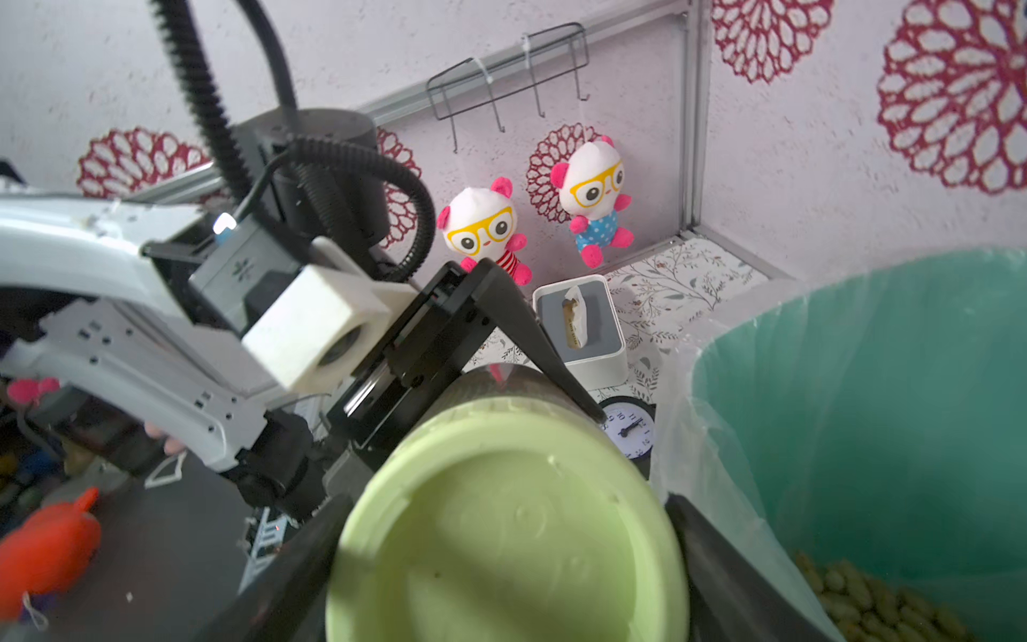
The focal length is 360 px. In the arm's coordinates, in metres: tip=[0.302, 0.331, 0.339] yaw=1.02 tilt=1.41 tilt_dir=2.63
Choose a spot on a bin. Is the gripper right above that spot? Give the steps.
Bin: pixel (889, 605)
Spot straight below the gripper: (511, 518)
Offset right in the picture: about 0.201 m
Offset up in the picture: about 0.042 m, ignoring height (the point only appears below the landing spot because of the viewpoint)
Picture right, in the arm's axes = (cos(yaw), sin(yaw)) = (cos(1.02), sin(1.02)) = (0.523, 0.852)
Picture up, in the arm's axes = (-sin(yaw), cos(yaw)) = (-0.852, 0.523)
Move = offset right * picture right + offset up * picture up = 0.201 * (0.523, 0.852) + 0.042 * (-0.852, 0.523) = (0.069, 0.193) m
Goal = tip + move = (0.302, 0.331) + (0.069, 0.193) = (0.371, 0.524) m
Distance to move = sqrt(0.069^2 + 0.193^2) = 0.205 m
Lined up (within 0.02 m)? 0.205 >= 0.02, so no
